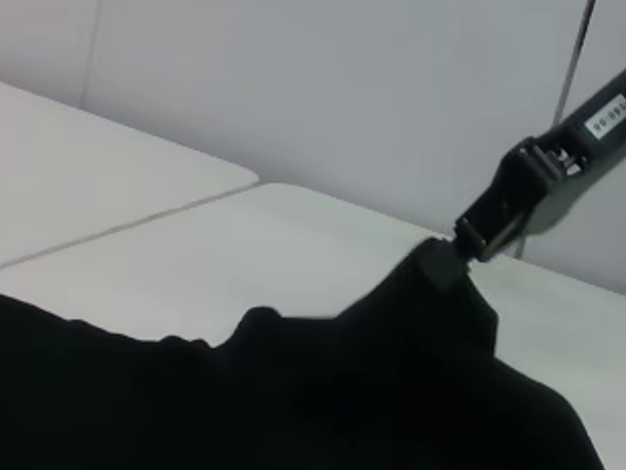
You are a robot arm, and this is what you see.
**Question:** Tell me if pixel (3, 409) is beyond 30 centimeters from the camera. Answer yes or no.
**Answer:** yes

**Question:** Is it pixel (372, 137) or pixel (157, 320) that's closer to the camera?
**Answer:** pixel (157, 320)

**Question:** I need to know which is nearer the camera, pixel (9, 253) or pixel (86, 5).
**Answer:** pixel (9, 253)

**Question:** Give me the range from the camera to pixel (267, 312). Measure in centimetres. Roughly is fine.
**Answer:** ~59 centimeters

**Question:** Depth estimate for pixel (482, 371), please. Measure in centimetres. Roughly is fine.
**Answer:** ~53 centimeters

